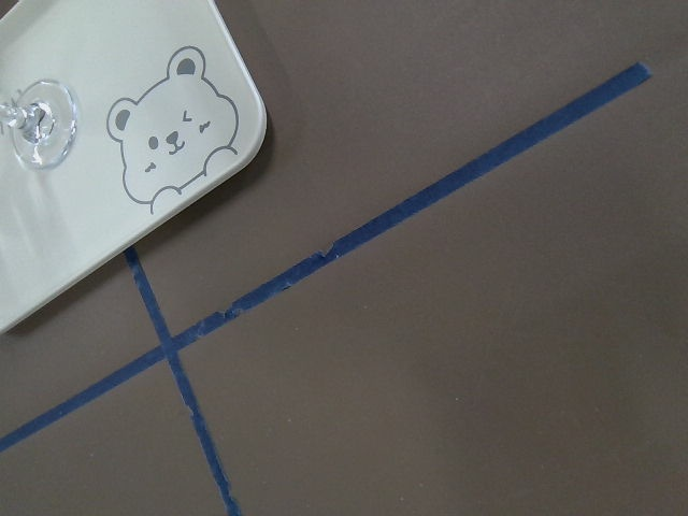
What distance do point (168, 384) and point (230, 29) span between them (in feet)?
0.799

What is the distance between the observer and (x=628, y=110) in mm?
247

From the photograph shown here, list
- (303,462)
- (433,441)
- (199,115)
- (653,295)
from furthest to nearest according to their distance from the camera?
(199,115) → (303,462) → (433,441) → (653,295)

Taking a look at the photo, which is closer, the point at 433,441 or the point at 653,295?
the point at 653,295

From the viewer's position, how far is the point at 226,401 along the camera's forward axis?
0.323m

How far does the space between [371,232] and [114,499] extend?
26.7cm

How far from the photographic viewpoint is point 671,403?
23.6 cm

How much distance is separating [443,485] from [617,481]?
0.284 ft

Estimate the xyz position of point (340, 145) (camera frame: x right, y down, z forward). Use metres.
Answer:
(-0.003, -0.067, 0.301)

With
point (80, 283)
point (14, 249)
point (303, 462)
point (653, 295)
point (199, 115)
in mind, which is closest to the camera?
point (653, 295)

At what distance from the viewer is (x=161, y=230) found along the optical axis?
34.7cm

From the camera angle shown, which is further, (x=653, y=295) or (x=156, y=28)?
(x=156, y=28)

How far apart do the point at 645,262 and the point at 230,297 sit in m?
0.237

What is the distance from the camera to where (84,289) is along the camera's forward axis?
1.216 ft

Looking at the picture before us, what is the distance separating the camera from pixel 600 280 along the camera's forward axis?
0.249m

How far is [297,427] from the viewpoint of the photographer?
305mm

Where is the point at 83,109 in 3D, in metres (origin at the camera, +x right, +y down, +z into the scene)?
(-0.198, -0.112, 0.376)

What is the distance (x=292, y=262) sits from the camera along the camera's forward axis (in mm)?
310

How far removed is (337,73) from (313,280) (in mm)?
127

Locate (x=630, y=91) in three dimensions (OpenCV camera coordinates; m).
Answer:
(0.142, -0.082, 0.246)

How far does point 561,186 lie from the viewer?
0.256 m

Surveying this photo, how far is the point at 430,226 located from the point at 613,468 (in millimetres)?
152

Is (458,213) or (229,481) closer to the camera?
(458,213)
